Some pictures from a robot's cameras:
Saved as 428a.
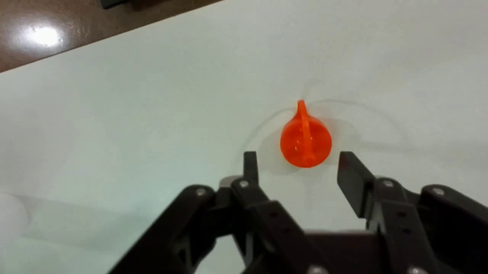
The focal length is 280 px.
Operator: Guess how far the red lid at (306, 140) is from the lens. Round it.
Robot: Roughly 21 centimetres.
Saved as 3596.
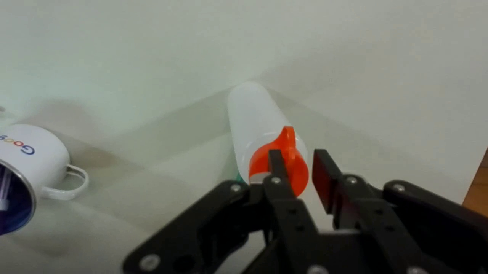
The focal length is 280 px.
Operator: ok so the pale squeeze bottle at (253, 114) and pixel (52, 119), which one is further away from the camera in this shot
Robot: Pixel (52, 119).
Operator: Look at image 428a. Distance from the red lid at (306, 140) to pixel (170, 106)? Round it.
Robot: Roughly 12 centimetres.
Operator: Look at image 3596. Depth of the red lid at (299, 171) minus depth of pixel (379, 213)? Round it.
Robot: Roughly 7 centimetres.
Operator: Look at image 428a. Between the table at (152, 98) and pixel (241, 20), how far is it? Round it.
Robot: Roughly 10 centimetres.
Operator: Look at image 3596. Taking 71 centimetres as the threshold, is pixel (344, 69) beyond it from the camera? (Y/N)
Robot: N.
